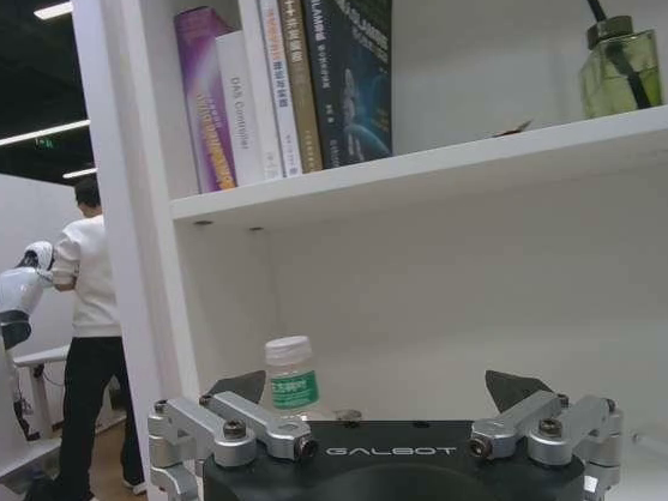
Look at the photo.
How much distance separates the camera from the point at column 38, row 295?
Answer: 265.1 cm.
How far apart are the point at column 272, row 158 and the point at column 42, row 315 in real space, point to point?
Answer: 399.9 cm.
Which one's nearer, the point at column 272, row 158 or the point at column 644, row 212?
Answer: The point at column 272, row 158.
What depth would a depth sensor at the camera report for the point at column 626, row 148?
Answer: 40.8 cm.
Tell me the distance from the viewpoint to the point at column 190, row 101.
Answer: 50.2 cm.
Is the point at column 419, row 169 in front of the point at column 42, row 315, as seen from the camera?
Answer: Yes.
